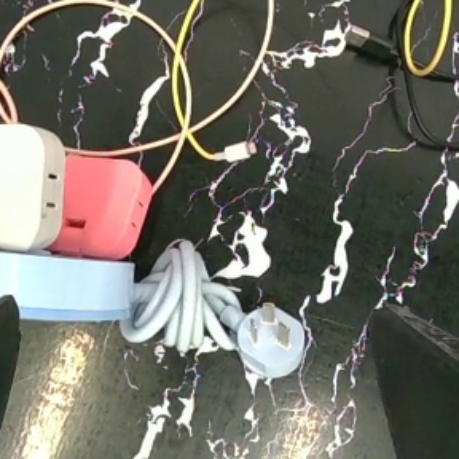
(1) Someone behind the camera is looking at the white cube adapter seen at (0, 172). Which way should they turn their head to see the plug seen at (270, 333), right or left?
A: left B: right
Solution: B
(2) In a horizontally flipped copy of this photo, which side of the plug seen at (270, 333) would the white cube adapter seen at (0, 172) be on: left or right?
A: left B: right
Solution: B
